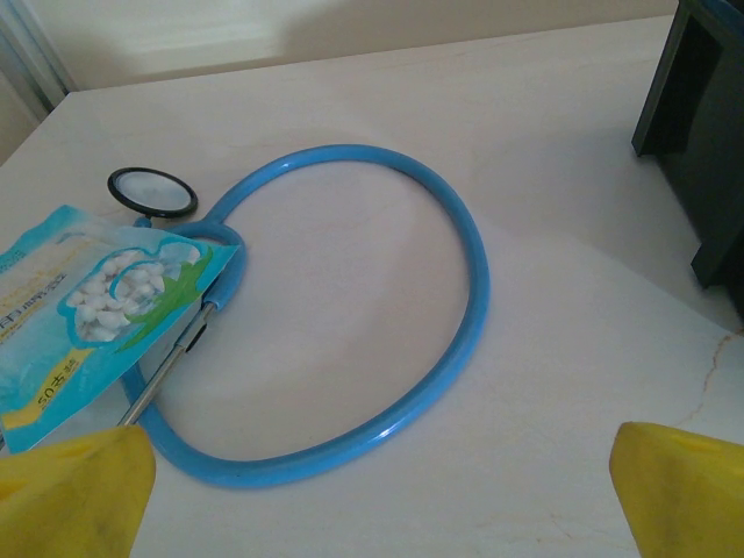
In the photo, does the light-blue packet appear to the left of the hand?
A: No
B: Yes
B
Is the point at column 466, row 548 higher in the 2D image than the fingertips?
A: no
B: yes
A
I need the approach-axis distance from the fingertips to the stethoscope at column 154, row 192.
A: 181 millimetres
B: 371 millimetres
A
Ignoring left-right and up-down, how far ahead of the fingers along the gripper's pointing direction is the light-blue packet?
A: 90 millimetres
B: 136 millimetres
A
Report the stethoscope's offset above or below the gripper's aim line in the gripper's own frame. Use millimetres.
Up 5 millimetres
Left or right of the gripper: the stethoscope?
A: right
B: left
B
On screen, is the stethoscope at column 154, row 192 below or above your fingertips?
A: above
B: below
A
